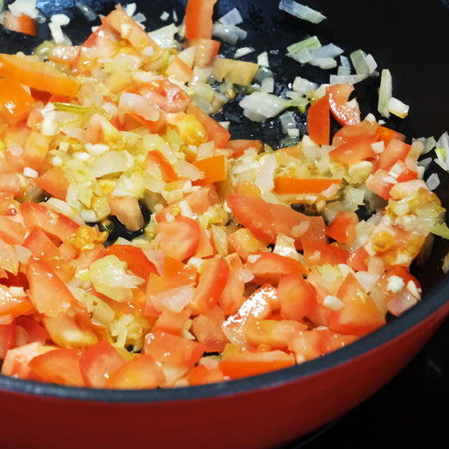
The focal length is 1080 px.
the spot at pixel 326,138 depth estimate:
39.9 centimeters.
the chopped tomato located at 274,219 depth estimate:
36.4 centimeters.
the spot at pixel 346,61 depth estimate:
41.2 centimeters.
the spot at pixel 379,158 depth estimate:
38.3 centimeters.
